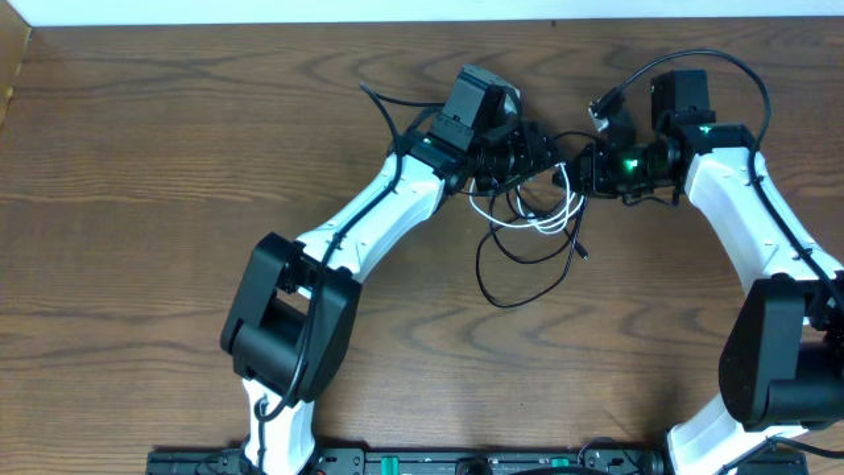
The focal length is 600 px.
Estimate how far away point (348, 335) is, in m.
0.519
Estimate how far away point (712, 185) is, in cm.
56.5
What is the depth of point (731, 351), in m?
0.495
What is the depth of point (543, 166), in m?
0.739
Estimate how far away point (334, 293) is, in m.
0.469
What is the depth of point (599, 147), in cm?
74.5
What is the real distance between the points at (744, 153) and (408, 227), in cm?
33.2
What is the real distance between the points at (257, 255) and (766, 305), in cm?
38.7
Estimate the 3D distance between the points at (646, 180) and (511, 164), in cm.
16.1
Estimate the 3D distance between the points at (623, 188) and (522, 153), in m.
0.133
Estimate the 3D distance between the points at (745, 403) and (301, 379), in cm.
35.4
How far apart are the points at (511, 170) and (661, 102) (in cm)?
18.9
